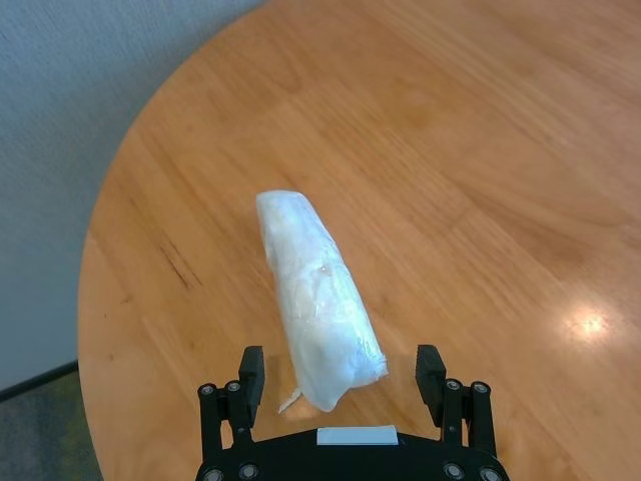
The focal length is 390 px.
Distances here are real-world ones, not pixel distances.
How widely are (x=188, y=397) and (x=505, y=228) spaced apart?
0.761 ft

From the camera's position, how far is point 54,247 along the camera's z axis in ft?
1.880

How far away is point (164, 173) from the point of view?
0.299m

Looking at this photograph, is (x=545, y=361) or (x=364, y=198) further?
(x=364, y=198)

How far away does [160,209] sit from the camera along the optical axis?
28.6 cm

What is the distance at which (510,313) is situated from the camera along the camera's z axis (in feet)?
0.805

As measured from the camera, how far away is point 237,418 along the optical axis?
0.129m

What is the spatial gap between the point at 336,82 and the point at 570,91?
19.1 centimetres

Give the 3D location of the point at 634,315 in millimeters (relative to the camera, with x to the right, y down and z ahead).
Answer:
(198, 44, 242)

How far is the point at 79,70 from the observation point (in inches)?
14.63

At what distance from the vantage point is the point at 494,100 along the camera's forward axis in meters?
0.317

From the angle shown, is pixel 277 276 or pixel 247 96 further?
pixel 247 96

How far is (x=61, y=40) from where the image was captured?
0.343 meters

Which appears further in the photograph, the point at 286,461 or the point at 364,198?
the point at 364,198

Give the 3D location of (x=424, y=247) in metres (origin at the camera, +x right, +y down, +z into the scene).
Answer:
(0.073, 0.002, 0.266)

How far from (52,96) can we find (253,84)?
0.211m

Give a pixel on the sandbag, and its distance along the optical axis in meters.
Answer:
(316, 291), 0.208 meters

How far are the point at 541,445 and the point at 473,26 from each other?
0.339 meters
